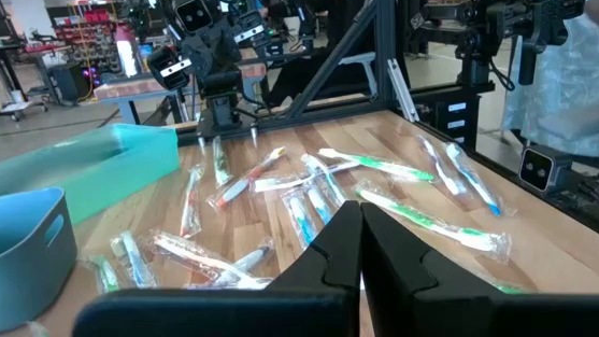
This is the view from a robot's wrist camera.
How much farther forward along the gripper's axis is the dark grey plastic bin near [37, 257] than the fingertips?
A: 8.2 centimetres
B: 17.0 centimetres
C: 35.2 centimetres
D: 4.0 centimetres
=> B: 17.0 centimetres
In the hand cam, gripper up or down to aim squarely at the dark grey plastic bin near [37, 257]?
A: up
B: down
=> B: down
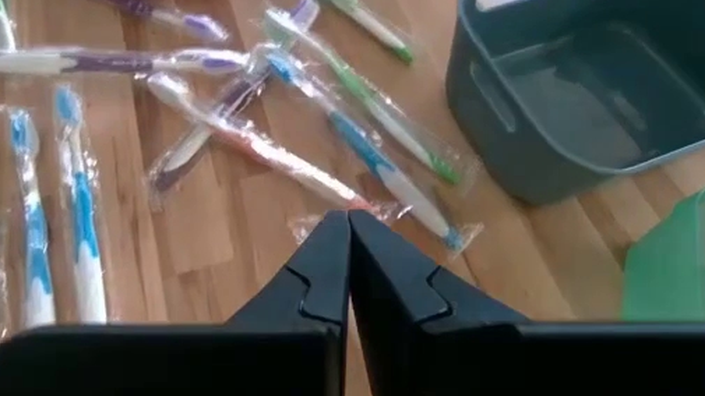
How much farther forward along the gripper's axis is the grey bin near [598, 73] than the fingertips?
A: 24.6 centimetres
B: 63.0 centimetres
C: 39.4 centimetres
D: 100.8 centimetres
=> A: 24.6 centimetres
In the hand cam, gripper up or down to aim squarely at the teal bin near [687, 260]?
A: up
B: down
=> B: down
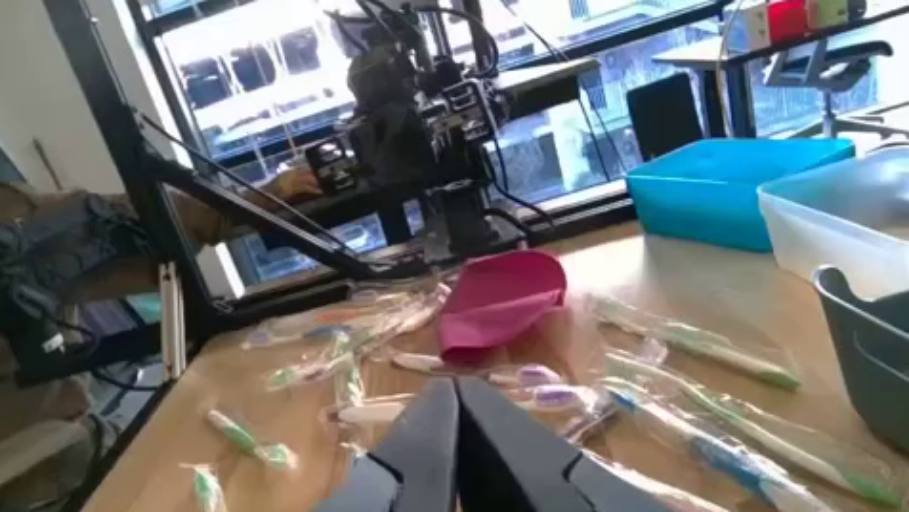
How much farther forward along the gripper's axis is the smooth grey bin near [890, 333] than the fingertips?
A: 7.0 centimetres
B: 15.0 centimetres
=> B: 15.0 centimetres
